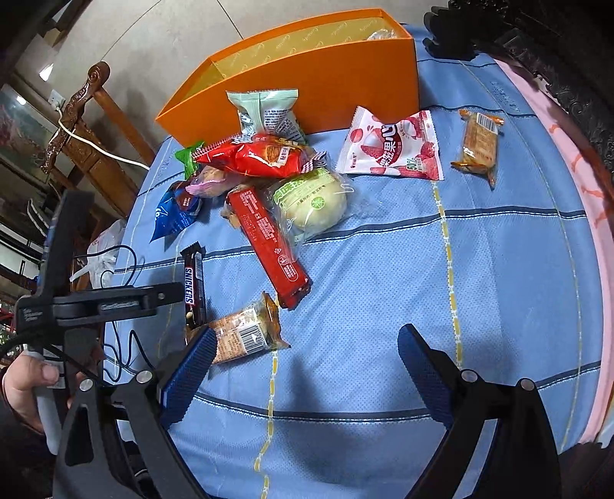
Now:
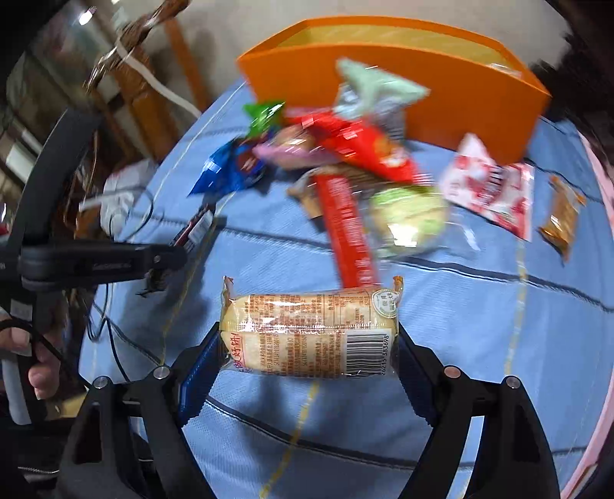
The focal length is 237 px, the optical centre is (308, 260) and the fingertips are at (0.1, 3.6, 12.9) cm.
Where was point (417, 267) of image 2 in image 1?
[331, 240]
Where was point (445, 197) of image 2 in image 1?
[343, 172]
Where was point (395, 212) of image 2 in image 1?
[291, 201]
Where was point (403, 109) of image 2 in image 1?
[289, 113]
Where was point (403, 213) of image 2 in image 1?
[297, 200]
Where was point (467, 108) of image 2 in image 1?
[350, 86]
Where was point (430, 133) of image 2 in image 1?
[328, 120]
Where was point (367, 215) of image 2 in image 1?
[275, 211]
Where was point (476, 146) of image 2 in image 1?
[365, 116]
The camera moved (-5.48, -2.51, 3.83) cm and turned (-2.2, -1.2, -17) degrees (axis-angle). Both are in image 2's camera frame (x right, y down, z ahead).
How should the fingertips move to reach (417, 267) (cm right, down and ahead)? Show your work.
Same point in image 1: (331, 240)
Lens distortion: too large to triangulate
Estimated depth: about 17.6 cm
Right of the camera: about 8.8 cm
Down from the camera: about 0.5 cm
Offset = (right, down, depth) - fingertips = (8.8, 0.5, 17.6) - (0.1, 3.6, 12.9) = (8.7, -3.1, 4.7) cm
Would the fingertips close on that exact spot? no
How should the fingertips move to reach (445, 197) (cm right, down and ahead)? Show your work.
Same point in image 1: (343, 172)
Lens distortion: too large to triangulate
Estimated depth: about 18.5 cm
Right of the camera: about 12.6 cm
Down from the camera: about -5.8 cm
Offset = (right, down, depth) - fingertips = (12.6, -5.8, 18.5) - (0.1, 3.6, 12.9) = (12.5, -9.4, 5.6) cm
Would the fingertips close on that exact spot? no
